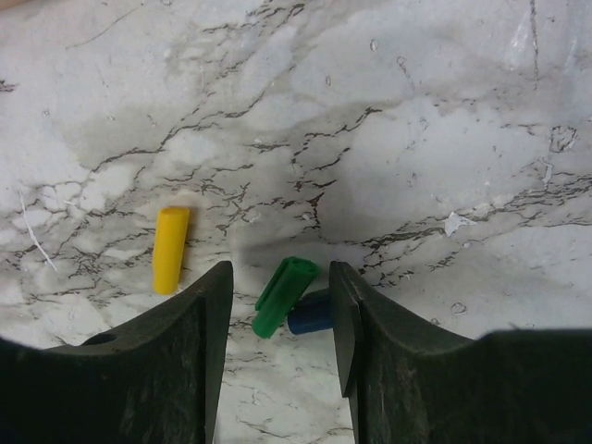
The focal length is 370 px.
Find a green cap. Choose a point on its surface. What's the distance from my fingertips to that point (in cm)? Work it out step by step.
Where the fingertips would meet: pixel (280, 268), depth: about 14.9 cm
Green cap: pixel (294, 273), depth: about 14.7 cm
Forward = object depth - fingertip depth = 14.7 - 14.9 = -0.2 cm
Right of the fingertips: about 0.6 cm
Down from the fingertips: about 0.2 cm
Distance = sqrt(forward^2 + right^2 + down^2) = sqrt((-0.2)^2 + 0.6^2 + 0.2^2) = 0.7 cm
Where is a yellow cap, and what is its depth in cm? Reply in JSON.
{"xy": [173, 217], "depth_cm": 14.8}
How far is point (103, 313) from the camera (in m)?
0.188
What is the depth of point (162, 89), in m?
0.139
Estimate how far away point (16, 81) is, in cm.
15.0
